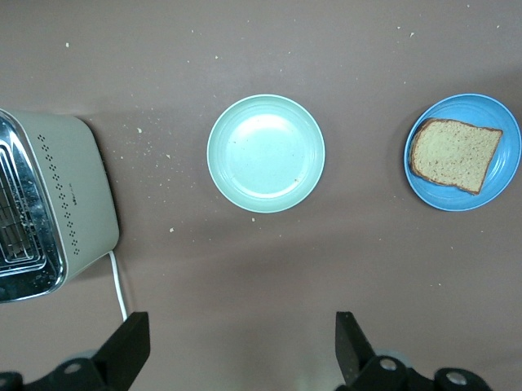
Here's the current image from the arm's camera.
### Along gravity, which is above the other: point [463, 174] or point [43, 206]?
It's point [43, 206].

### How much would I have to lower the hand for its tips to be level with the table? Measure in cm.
The drop is 40.7 centimeters.

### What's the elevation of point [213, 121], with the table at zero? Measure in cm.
It's 0.0 centimeters up.

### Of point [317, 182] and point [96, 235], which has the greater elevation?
It's point [96, 235].

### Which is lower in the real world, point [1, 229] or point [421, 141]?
Point [421, 141] is lower.

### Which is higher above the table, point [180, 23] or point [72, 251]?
It's point [72, 251].

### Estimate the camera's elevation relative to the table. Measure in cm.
It's 55.7 centimeters up.

